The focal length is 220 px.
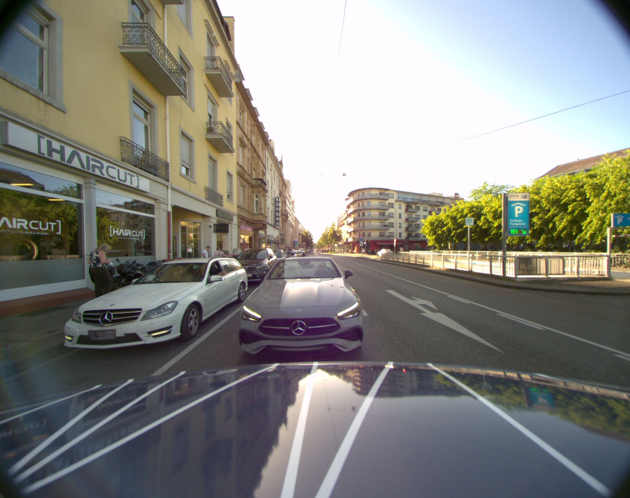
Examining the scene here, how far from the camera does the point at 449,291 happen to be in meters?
8.60

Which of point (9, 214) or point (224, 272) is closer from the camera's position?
point (224, 272)

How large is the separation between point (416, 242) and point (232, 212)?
62.1 metres

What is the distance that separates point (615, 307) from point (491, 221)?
2195 cm

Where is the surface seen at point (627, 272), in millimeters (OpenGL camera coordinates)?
(16528, -1126, -11745)

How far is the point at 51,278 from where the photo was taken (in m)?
5.87

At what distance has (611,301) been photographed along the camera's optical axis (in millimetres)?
6754

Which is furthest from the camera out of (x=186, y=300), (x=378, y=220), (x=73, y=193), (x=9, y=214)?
(x=378, y=220)

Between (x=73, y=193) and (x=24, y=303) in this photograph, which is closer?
(x=24, y=303)

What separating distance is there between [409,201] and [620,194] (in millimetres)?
53109

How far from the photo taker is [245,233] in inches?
829

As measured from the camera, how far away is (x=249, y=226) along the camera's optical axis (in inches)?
873

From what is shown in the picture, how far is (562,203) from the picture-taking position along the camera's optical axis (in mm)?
17170

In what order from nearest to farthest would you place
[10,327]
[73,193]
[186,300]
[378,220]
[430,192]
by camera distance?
1. [186,300]
2. [10,327]
3. [73,193]
4. [378,220]
5. [430,192]

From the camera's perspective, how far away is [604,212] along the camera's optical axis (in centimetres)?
1463

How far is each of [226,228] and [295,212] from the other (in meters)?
66.3

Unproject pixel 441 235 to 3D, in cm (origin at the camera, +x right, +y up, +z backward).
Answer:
(1785, 226, -3142)

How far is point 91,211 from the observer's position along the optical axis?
262 inches

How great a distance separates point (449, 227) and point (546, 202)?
11.7 m

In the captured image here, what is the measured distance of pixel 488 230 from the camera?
27.2 metres

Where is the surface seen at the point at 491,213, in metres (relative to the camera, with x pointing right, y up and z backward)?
(19.08, 4.18, -24.08)

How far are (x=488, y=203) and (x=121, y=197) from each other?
33311 millimetres

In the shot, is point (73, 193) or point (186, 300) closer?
point (186, 300)
